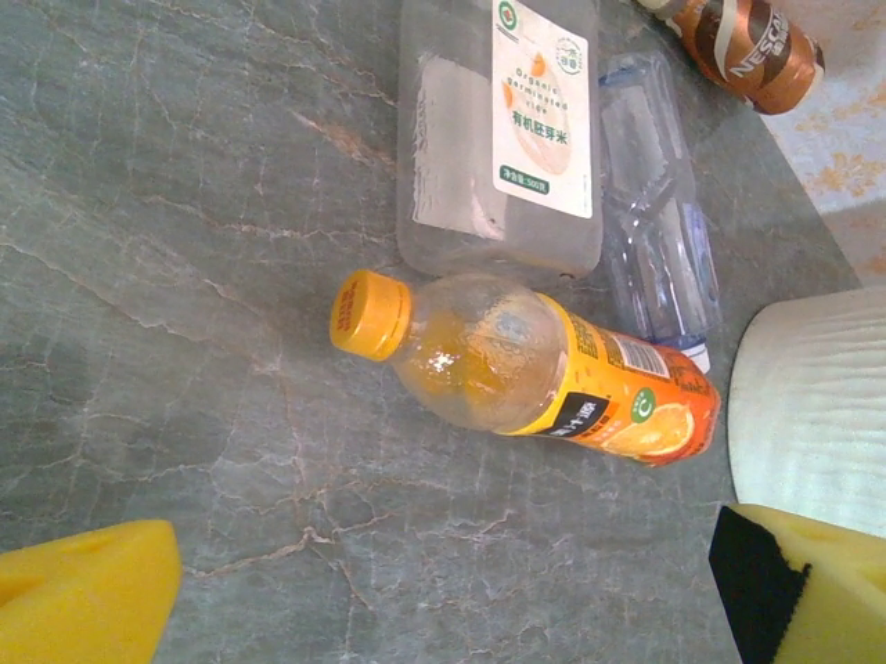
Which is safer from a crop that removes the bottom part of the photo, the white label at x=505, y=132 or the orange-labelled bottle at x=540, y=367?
the white label

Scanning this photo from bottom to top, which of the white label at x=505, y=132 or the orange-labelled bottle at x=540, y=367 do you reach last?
the white label

